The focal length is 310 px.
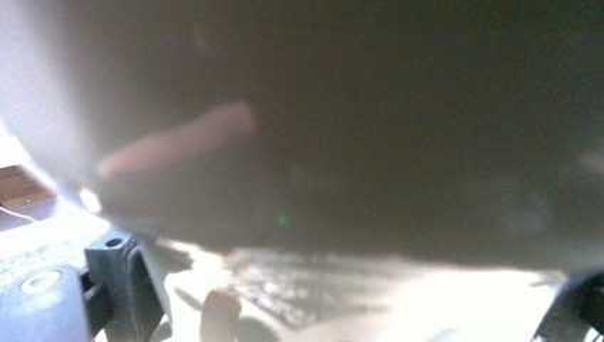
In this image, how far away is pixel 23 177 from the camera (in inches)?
55.83

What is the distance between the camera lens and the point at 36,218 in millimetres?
1352

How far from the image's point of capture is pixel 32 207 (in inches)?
56.22
